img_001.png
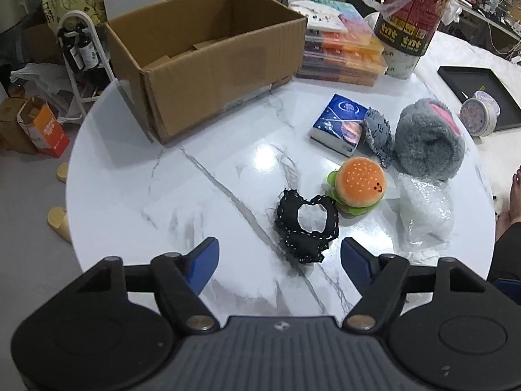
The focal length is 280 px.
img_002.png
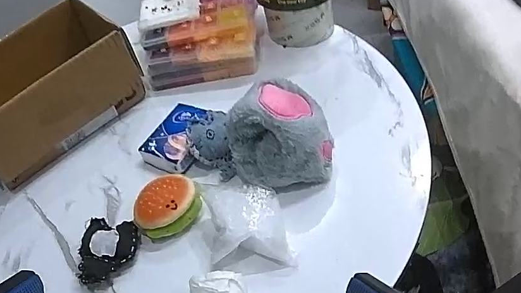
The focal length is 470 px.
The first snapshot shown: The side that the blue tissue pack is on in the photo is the right.
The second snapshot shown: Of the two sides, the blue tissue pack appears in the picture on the left.
